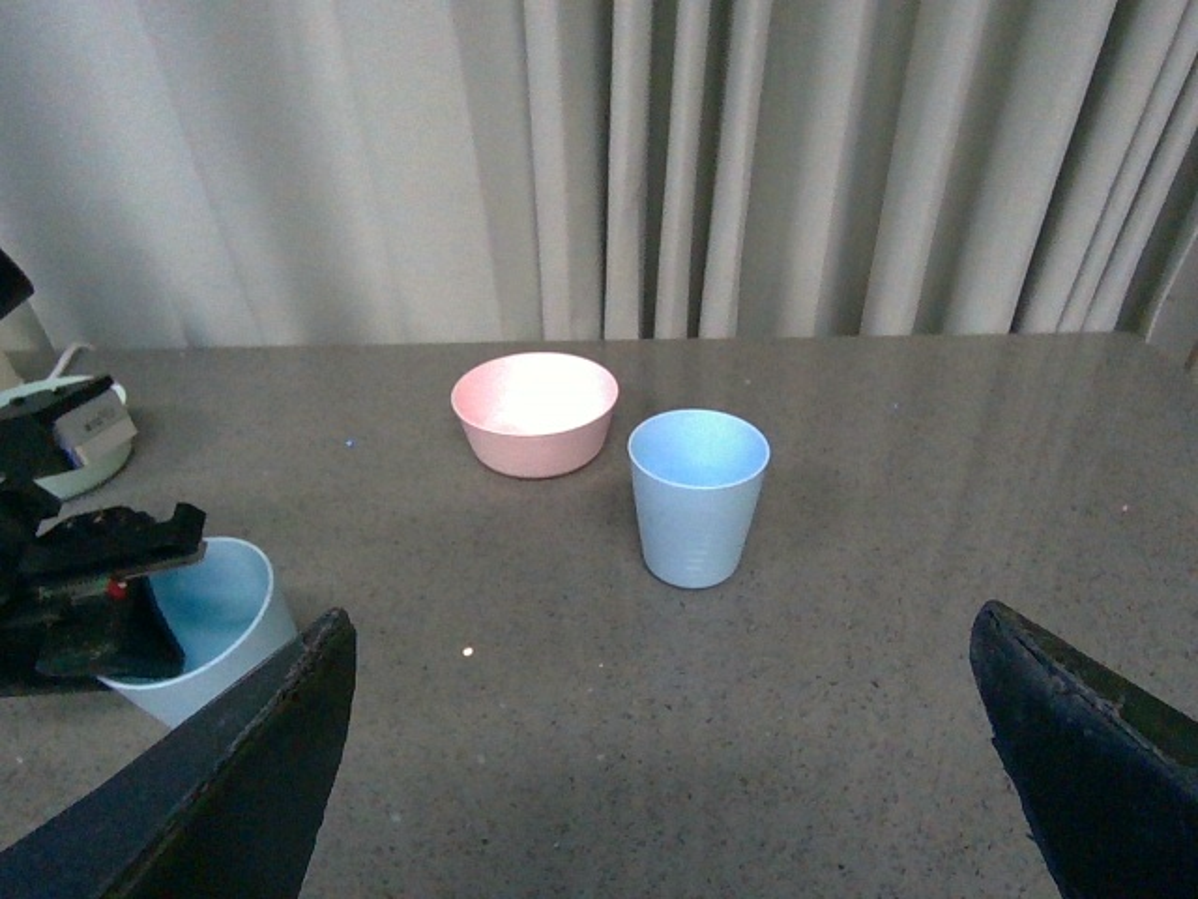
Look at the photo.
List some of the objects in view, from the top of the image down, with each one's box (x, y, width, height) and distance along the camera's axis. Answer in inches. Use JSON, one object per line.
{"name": "white curtain", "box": [0, 0, 1198, 346], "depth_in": 24.7}
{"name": "pink bowl", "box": [451, 352, 167, 126], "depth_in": 23.3}

